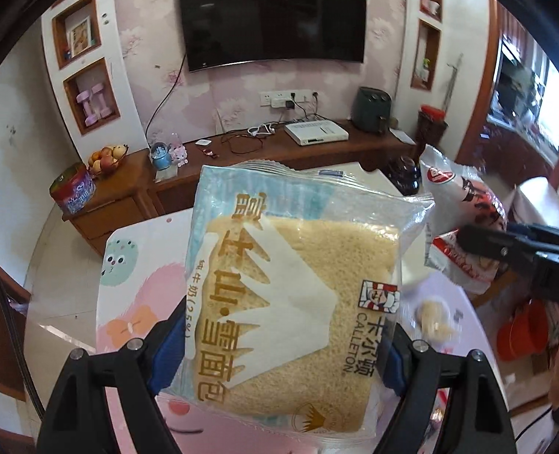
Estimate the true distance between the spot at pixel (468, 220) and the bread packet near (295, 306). about 12.7 cm
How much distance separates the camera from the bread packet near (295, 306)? about 7.8 cm
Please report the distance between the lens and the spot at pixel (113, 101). about 83.5 cm
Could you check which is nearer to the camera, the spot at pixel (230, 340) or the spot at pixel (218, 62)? the spot at pixel (230, 340)
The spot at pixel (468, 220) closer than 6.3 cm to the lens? nope
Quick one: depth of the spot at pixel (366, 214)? about 8.8 cm
